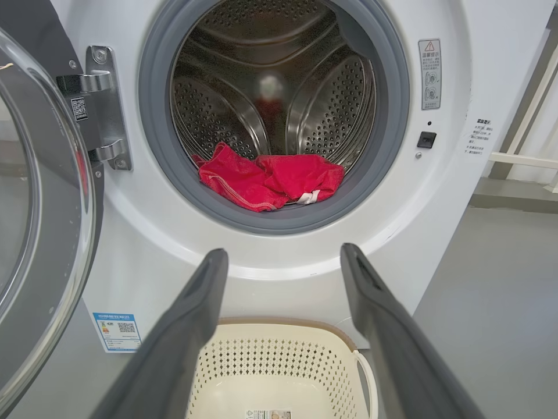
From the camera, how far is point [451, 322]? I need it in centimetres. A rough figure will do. 67 cm
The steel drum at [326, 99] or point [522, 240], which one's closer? the steel drum at [326, 99]
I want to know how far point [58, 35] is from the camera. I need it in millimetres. 236 mm
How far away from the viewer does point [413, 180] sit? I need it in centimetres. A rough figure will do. 40 cm
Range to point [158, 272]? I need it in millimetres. 428 mm
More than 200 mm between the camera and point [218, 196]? yes
